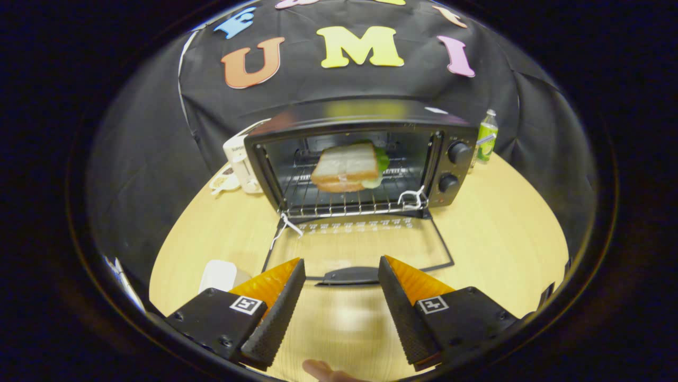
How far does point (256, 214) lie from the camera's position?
0.329 metres

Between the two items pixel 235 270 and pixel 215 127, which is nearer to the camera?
pixel 235 270

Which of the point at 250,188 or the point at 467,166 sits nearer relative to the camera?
the point at 467,166

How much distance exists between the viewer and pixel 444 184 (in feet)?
0.739

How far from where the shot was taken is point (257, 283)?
0.311 ft

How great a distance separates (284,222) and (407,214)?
211mm

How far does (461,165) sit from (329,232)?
241 mm

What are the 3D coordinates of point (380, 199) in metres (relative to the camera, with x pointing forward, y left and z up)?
(0.274, -0.059, -0.002)

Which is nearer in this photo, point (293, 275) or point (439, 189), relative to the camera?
point (293, 275)

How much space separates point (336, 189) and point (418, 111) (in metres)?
0.191

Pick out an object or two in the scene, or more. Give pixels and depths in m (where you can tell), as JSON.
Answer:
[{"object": "wooden table", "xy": [503, 239]}, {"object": "white appliance", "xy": [238, 158], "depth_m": 0.292}, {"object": "wire rack", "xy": [349, 201]}, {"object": "black toaster oven", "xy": [353, 110], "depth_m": 0.227}, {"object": "sandwich", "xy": [347, 167], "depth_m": 0.251}, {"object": "green bottle", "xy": [485, 131]}]

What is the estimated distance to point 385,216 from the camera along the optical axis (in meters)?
0.301

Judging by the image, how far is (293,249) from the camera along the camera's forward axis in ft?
0.845

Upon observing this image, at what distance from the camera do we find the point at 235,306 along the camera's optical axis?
0.056 m

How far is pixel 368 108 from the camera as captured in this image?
235 millimetres

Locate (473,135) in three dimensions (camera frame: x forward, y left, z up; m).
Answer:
(0.175, -0.181, 0.101)

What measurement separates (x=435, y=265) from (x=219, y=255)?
0.363 m

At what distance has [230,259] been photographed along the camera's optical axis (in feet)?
0.785
